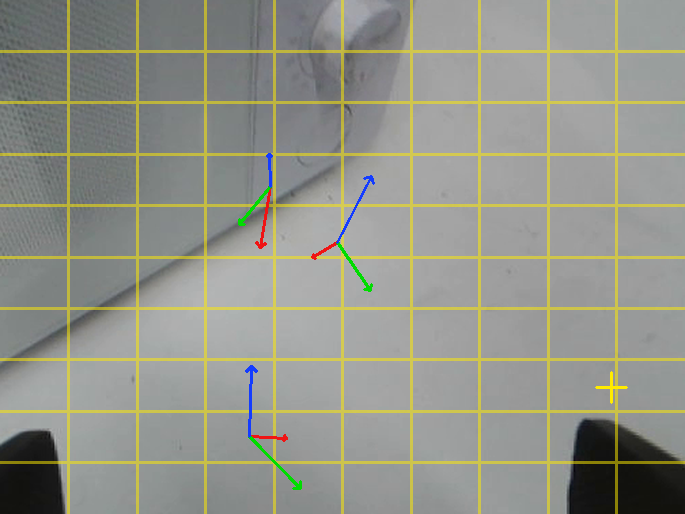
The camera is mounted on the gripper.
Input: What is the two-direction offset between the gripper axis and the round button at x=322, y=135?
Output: right 1.0 cm / up 2.5 cm
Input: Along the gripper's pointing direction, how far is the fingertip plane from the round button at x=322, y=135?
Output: approximately 24.3 cm
